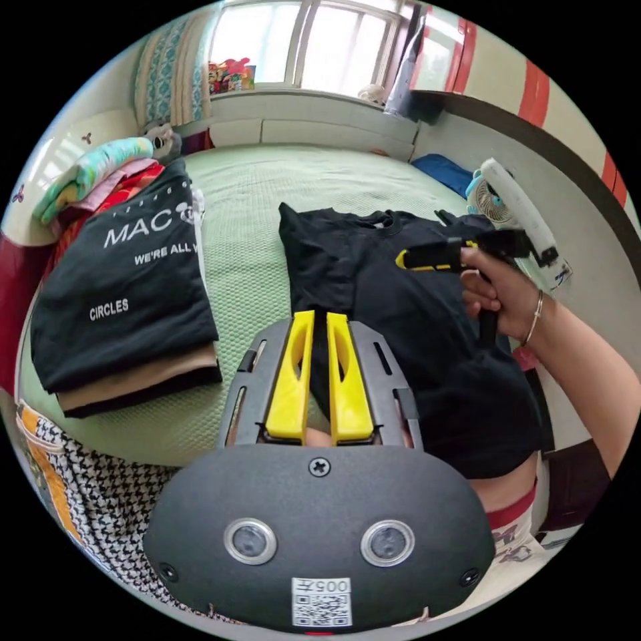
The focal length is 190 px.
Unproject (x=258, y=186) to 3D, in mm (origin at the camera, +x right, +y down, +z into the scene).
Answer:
(-180, -387, 422)

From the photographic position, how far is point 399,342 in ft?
0.79

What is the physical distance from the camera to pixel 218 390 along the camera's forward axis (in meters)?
0.19

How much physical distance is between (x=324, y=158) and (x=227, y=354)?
39.56 inches

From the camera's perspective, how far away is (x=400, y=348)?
237 mm

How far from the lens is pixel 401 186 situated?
0.59 metres

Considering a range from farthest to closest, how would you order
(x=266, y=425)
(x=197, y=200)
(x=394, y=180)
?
(x=394, y=180)
(x=197, y=200)
(x=266, y=425)

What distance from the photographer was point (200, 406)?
6.98 inches

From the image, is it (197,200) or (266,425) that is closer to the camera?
(266,425)

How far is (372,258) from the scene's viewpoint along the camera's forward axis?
0.31 m

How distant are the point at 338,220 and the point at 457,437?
0.43 m

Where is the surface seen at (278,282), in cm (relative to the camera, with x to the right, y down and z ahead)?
(-6.5, -6.3, 26.9)

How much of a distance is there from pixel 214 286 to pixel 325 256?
0.18m

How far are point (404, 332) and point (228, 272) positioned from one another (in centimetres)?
27.7

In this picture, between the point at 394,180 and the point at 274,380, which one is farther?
the point at 394,180

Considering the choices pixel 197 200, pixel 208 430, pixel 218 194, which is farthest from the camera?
pixel 218 194

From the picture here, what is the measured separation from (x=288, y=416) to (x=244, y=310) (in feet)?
0.67

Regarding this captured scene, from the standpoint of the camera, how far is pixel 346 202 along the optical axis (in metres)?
0.42

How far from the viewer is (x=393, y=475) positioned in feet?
0.14

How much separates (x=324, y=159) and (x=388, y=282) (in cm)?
83.9

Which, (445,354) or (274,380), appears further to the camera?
(445,354)

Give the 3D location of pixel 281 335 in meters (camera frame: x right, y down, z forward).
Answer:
(-0.022, 0.006, 0.101)

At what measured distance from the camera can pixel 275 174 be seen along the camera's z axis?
0.49 meters
